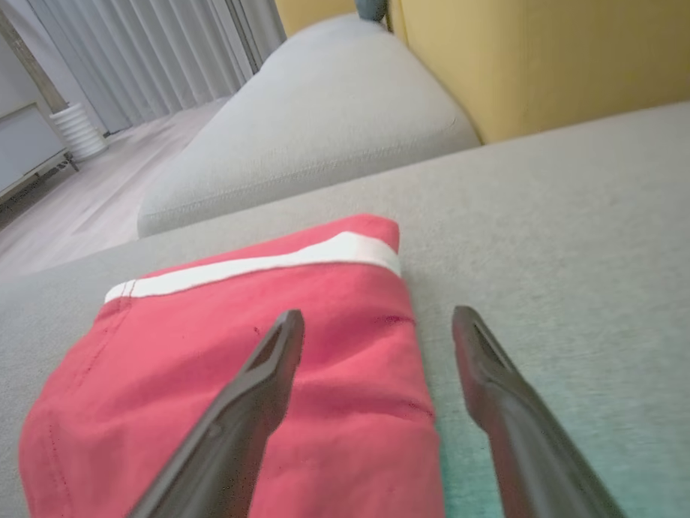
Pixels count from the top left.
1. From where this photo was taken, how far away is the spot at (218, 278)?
I'd estimate 17 centimetres.
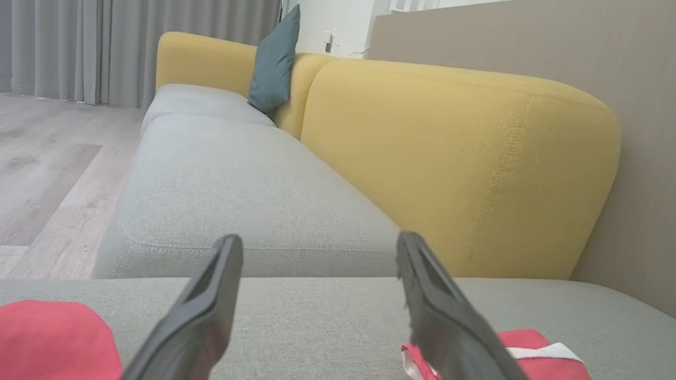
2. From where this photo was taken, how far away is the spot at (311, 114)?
I'd estimate 158 centimetres.
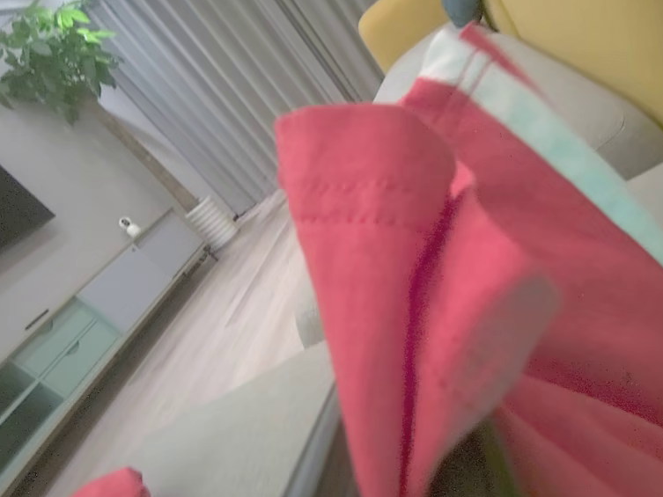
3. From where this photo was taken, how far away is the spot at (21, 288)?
I'd estimate 260 centimetres.
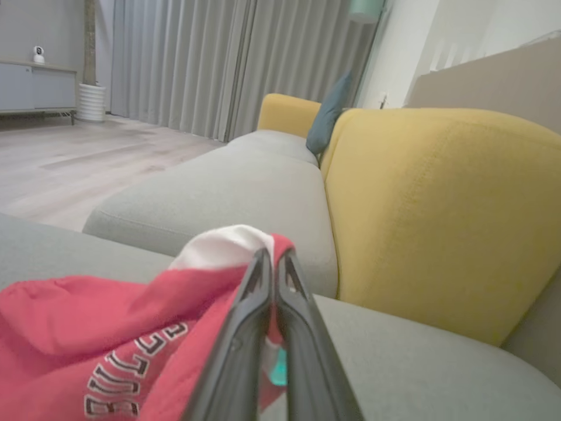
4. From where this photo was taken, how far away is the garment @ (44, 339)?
I'd estimate 17 centimetres.
